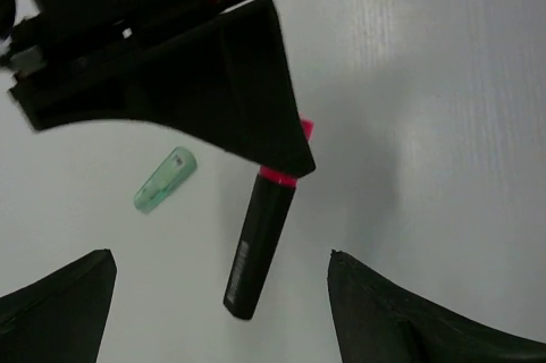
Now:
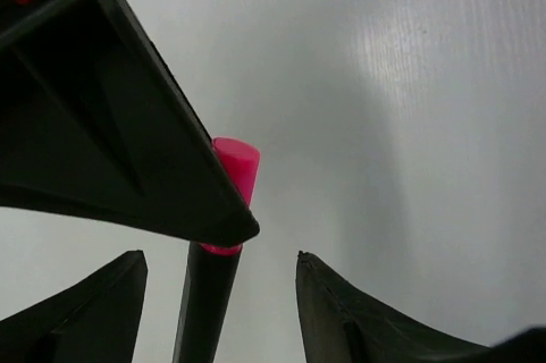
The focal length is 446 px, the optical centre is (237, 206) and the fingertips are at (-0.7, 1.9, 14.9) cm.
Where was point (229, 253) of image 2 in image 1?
[290, 185]
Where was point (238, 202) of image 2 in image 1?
[307, 146]
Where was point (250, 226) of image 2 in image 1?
[310, 164]
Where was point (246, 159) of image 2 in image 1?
[309, 122]
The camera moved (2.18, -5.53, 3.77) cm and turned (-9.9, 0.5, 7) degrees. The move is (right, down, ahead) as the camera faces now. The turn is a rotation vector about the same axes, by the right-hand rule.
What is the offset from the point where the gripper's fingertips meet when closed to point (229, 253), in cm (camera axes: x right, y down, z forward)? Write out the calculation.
In image 1: (290, 185)
Lens distortion: small
Without the rotation = (290, 185) rotated by (9.9, -0.5, -7) degrees = (280, 100)
Parallax in y = 100 - 253 = -153 px
Pixels from centre = 100 - 206 = -106 px
Depth = (focal length · move down - pixels from centre · move ahead) / parallax = (446 · (-5.53) - (-106) · 3.77) / (-153) = (-2466.38 - (-399.62)) / (-153) = -2066.76 / (-153) = 13.5 cm
Right of the camera = (x - centre x) · depth / focal length = (229 - 237) · 13.5 / 446 = -0.2 cm
Down from the camera = (y - centre y) · depth / focal length = (253 - 206) · 13.5 / 446 = 1.4 cm
From the fingertips = (right, down, depth) - fingertips = (-0.2, 1.4, 13.5) - (-0.7, 1.9, 14.9) = (0.5, -0.5, -1.4) cm
Would closing now pinch that exact spot? maybe
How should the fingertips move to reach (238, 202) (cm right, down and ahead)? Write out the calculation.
In image 1: (307, 146)
Lens distortion: small
Without the rotation = (307, 146) rotated by (9.9, -0.5, -7) degrees = (293, 57)
Parallax in y = 57 - 202 = -145 px
Pixels from centre = 57 - 206 = -149 px
Depth = (focal length · move down - pixels from centre · move ahead) / parallax = (446 · (-5.53) - (-149) · 3.77) / (-145) = (-2466.38 - (-561.73)) / (-145) = -1904.65 / (-145) = 13.1 cm
Right of the camera = (x - centre x) · depth / focal length = (238 - 237) · 13.1 / 446 = 0.0 cm
Down from the camera = (y - centre y) · depth / focal length = (202 - 206) · 13.1 / 446 = -0.1 cm
From the fingertips = (right, down, depth) - fingertips = (0.0, -0.1, 13.1) - (-0.7, 1.9, 14.9) = (0.7, -2.0, -1.8) cm
Would closing now pinch that exact spot? no
